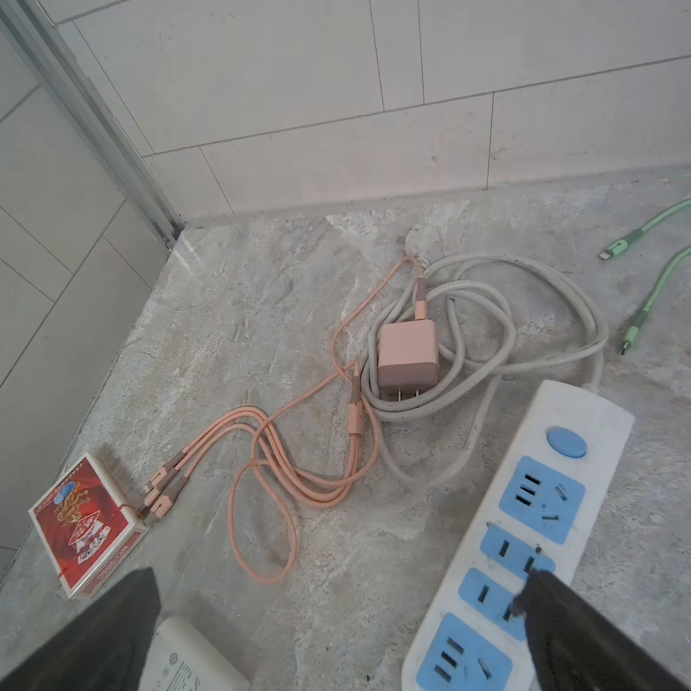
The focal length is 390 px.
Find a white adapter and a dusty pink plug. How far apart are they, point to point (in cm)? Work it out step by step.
White adapter: pixel (188, 657), depth ~ 21.4 cm
Dusty pink plug: pixel (407, 358), depth ~ 27.0 cm
Gap across the image ~ 20.3 cm
Depth gap = 27.0 - 21.4 = 5.6 cm
Distance = sqrt(gap across the image**2 + depth gap**2) = sqrt(20.3**2 + 5.6**2) = 21.1 cm
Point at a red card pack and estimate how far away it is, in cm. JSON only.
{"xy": [84, 525], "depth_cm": 28.2}
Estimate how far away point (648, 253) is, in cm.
29.3
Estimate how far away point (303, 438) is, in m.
0.292
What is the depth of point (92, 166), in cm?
41.6
